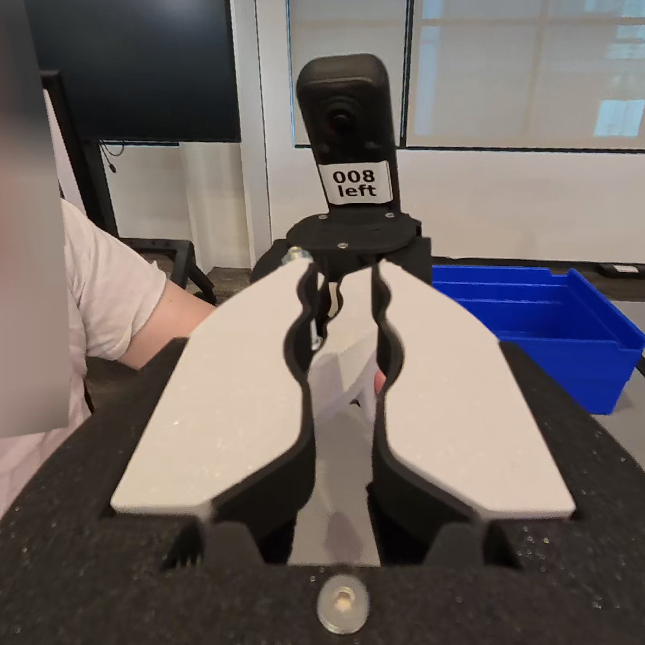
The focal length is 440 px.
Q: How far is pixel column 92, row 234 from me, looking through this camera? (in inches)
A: 16.9 in.
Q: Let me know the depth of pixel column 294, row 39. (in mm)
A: 2553 mm.
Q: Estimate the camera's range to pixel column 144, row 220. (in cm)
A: 311.2 cm.
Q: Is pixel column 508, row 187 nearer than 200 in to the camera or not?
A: Yes.
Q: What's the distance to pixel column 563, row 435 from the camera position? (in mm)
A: 72 mm.
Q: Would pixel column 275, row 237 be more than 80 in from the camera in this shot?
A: Yes.
